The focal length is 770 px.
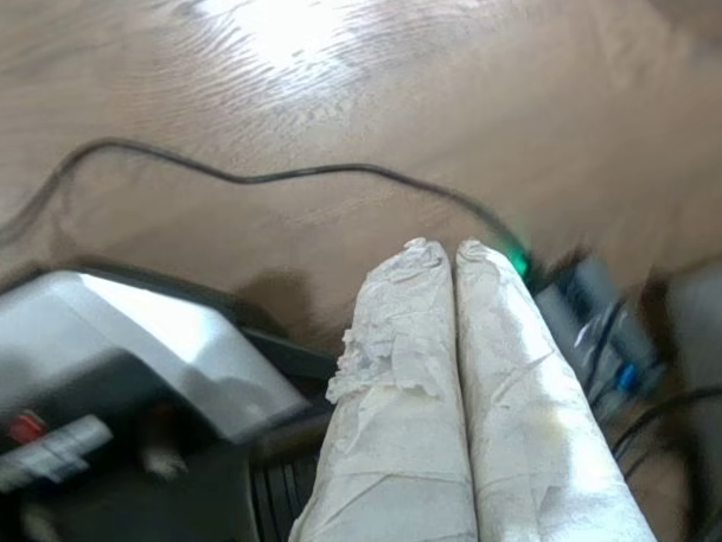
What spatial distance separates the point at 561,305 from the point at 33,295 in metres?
0.629

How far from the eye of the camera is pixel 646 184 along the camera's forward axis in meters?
1.017

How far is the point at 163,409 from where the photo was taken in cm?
76.8

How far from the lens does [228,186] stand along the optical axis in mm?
968

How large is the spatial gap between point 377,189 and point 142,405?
0.406 meters

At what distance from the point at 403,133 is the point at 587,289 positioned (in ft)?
1.046

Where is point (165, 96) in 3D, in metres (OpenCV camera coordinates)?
(-0.238, -0.210, 0.942)

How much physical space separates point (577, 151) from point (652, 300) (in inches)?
9.43

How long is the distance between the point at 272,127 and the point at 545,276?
0.410 m

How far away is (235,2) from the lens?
3.047 ft

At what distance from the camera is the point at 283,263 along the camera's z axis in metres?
0.993

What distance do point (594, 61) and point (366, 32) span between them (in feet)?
0.968

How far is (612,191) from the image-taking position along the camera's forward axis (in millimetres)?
1015

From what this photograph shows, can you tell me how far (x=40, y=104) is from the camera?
931 mm

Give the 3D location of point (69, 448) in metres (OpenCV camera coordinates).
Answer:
(-0.296, 0.181, 0.766)

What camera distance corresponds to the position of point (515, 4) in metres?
0.959

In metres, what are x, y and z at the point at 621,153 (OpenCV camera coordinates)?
(0.345, -0.154, 1.007)

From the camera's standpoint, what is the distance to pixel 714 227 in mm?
1037
